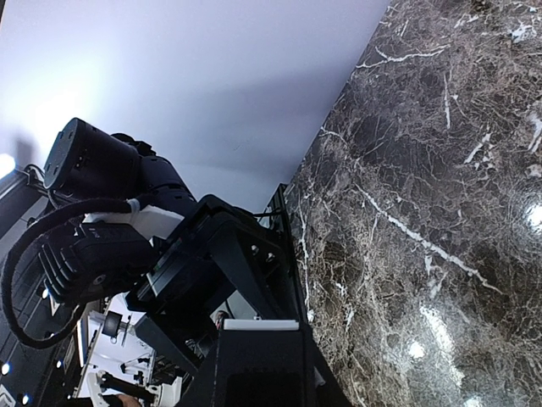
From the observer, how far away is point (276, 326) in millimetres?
67

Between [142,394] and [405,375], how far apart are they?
1.01 m

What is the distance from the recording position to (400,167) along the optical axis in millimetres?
331

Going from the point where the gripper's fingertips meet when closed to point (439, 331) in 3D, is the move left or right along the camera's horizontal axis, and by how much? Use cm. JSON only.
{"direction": "right", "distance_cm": 15.0}

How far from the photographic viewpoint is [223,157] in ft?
2.35

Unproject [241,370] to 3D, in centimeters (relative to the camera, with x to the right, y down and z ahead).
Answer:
(-0.5, 3.9, 6.0)

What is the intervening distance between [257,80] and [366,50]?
251mm

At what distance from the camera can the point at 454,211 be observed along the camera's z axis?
23.2cm

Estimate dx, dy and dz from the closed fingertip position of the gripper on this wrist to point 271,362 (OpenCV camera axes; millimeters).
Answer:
(2, -15, -32)

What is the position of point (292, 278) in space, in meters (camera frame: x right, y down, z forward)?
(0.053, 0.132, 0.506)

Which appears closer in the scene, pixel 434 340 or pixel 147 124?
pixel 434 340

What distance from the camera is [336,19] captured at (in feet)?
1.76

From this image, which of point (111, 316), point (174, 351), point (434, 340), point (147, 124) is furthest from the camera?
point (111, 316)

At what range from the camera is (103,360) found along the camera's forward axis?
9.638ft

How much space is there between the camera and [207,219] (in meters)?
0.17

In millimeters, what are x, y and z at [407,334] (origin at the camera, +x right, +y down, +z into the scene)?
(136, 122, 230)

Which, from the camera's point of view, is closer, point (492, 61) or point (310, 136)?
point (492, 61)

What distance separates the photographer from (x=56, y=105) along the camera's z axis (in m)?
0.61

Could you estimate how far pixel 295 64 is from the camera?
0.59 metres

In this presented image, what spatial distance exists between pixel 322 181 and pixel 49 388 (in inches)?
178.12

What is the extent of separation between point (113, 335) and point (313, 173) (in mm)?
3457

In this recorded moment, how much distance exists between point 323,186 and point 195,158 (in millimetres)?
354

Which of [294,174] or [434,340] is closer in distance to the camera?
[434,340]

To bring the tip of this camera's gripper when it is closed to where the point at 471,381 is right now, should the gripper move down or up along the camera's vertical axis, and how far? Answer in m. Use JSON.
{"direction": "down", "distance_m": 0.080}

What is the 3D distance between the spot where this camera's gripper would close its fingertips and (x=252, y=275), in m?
0.06

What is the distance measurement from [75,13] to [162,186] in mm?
646

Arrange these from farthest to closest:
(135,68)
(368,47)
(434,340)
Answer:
(135,68)
(368,47)
(434,340)
